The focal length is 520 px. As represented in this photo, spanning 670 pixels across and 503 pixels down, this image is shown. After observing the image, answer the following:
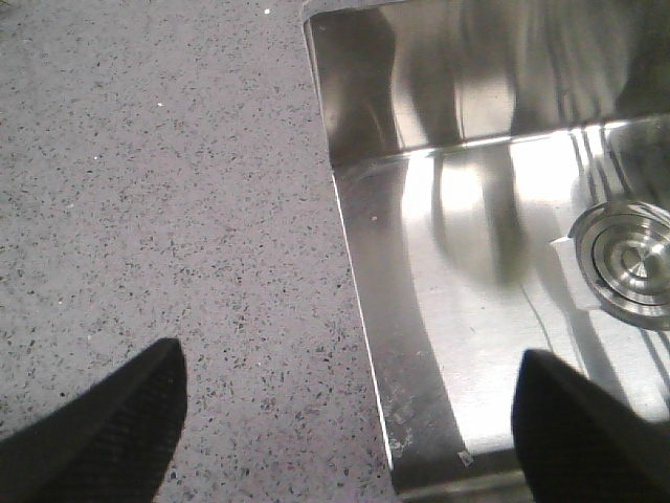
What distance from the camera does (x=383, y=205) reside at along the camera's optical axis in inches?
20.80

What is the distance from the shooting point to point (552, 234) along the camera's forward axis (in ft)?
1.685

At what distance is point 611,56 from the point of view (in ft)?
1.608

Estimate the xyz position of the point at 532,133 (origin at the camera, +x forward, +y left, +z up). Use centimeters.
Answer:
(55.8, -23.1, 10.2)

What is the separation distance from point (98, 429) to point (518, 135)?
1.825ft

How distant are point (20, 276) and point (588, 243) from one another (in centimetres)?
48.5

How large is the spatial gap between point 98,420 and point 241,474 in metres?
0.173

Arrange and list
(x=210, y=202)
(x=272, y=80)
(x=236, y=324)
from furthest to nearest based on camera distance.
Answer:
(x=272, y=80) > (x=210, y=202) > (x=236, y=324)

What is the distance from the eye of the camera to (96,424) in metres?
0.078

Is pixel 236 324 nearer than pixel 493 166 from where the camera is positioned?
Yes

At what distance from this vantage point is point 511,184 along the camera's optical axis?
536mm

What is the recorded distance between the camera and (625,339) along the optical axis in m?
0.465

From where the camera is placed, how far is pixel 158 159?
31.4 centimetres

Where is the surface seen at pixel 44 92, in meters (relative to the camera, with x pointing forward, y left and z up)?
(0.342, 0.181, 0.089)

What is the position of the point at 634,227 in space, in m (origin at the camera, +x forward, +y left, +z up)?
(0.514, -0.316, -0.001)

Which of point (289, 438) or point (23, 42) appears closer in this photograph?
point (289, 438)

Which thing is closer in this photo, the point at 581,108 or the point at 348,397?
the point at 348,397

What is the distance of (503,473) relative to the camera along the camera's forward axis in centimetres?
42.3

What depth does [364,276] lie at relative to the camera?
0.496 meters

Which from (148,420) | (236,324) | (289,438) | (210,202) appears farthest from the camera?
(210,202)

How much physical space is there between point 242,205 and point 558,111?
404mm

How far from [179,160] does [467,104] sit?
1.045ft

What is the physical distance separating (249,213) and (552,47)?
0.343 meters
